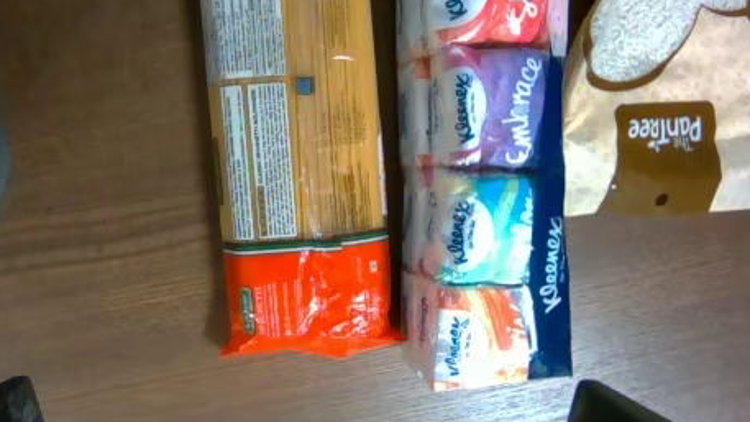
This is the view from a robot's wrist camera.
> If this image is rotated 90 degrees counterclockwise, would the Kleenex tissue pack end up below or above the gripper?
Above
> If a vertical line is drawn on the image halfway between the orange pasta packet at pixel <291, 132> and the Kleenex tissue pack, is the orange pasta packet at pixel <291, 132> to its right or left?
Left
